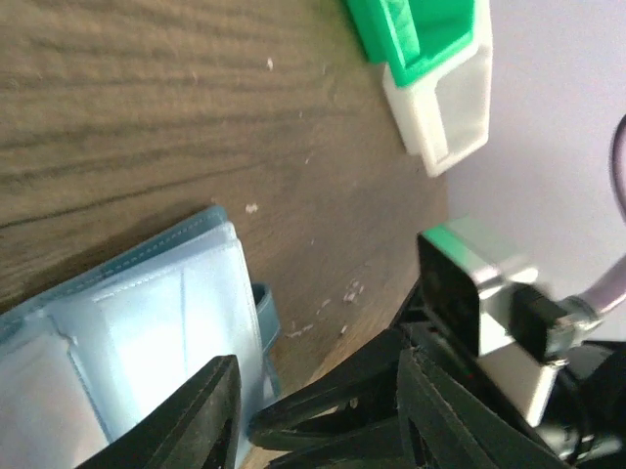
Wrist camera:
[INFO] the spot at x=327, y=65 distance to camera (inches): 10
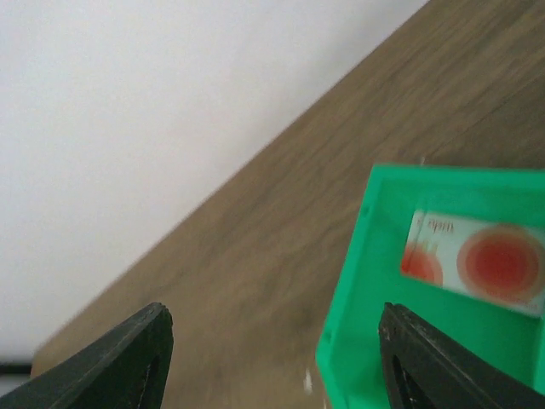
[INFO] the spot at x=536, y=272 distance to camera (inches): 9
